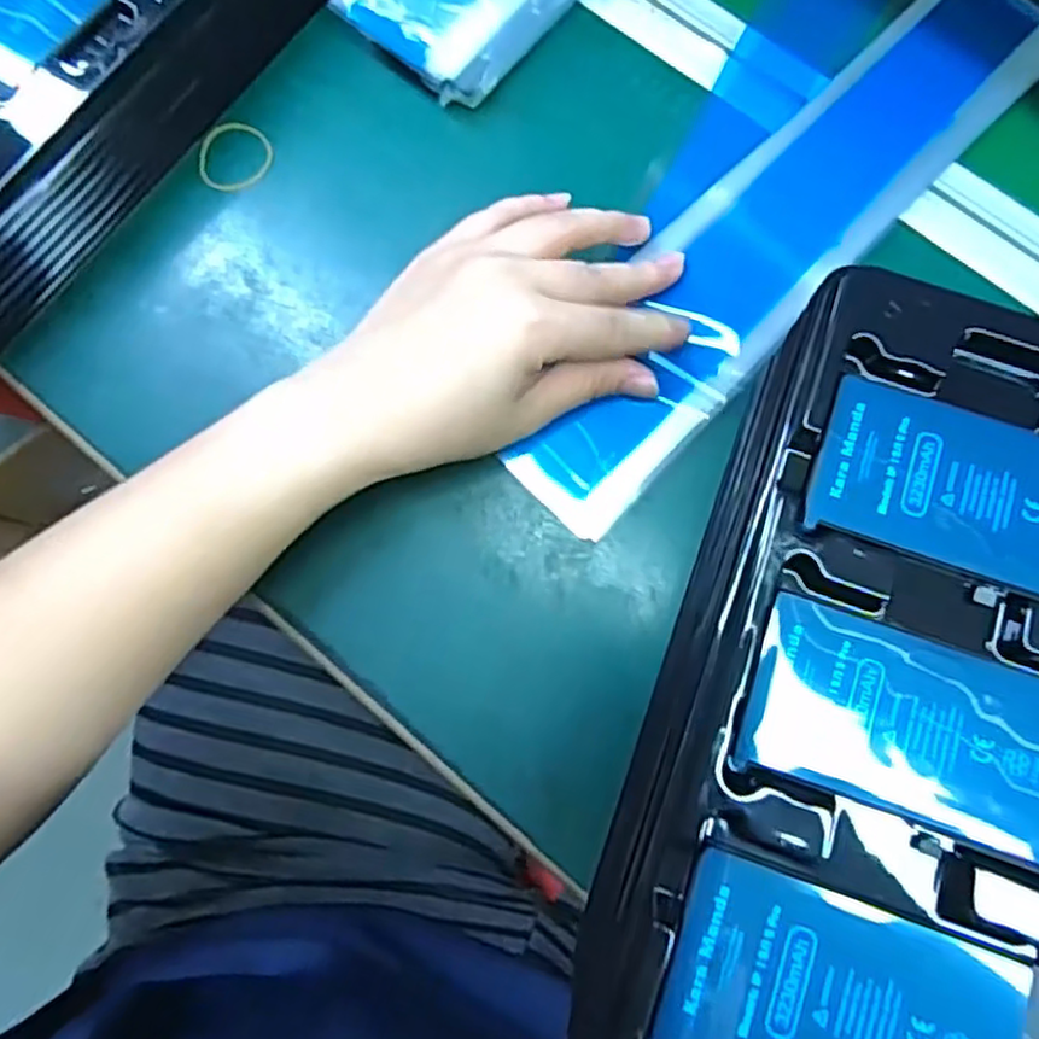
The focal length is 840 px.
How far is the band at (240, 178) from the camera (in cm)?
38.1
